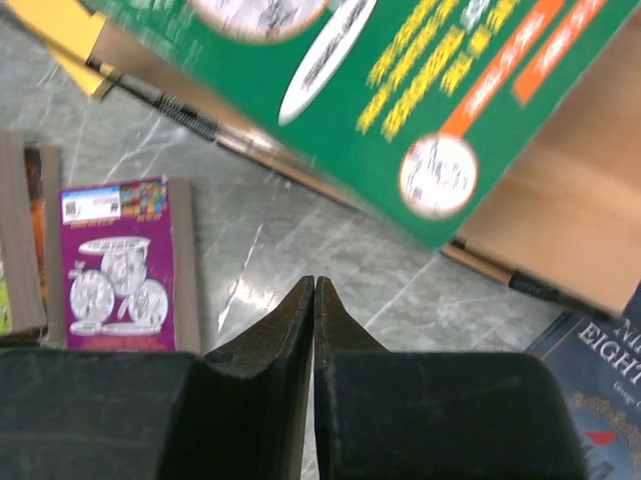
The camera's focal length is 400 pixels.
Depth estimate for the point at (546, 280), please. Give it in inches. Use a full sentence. The depth of the point at (546, 280) is 6.6 in.
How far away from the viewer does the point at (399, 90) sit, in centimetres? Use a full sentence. The estimated depth of the point at (399, 90) from the camera is 11.1 cm.
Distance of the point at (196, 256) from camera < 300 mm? no
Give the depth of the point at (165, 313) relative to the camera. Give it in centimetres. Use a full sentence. The camera sees the point at (165, 313) at a depth of 35.0 cm.
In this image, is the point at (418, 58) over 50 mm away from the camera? yes
